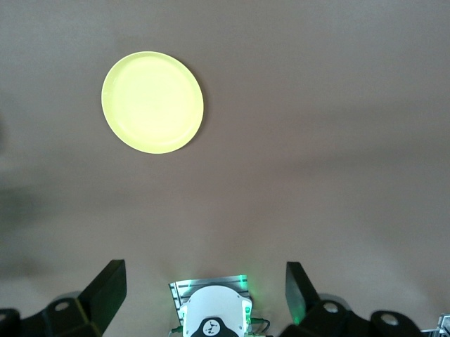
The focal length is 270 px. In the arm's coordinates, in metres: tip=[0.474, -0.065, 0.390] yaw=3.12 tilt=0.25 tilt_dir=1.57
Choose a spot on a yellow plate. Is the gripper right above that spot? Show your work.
Yellow plate: pixel (152, 102)
Spot straight below the gripper: (217, 128)
Error right in the picture ≈ -0.119 m
Error up in the picture ≈ 0.051 m
Picture right, in the arm's axes = (cos(yaw), sin(yaw)) = (cos(3.12), sin(3.12)) = (-1.000, 0.022)
Picture up, in the arm's axes = (-sin(yaw), cos(yaw)) = (-0.022, -1.000)
Move = error right × picture right + error up × picture up = -0.119 × (-1.000, 0.022) + 0.051 × (-0.022, -1.000) = (0.118, -0.054) m
Target = tip + move = (0.474, -0.065) + (0.118, -0.054) = (0.592, -0.119) m
Length of the move = √(0.118² + (-0.054)²) = 0.130 m
Lined up (within 0.02 m)? 0.130 ≥ 0.02, so no
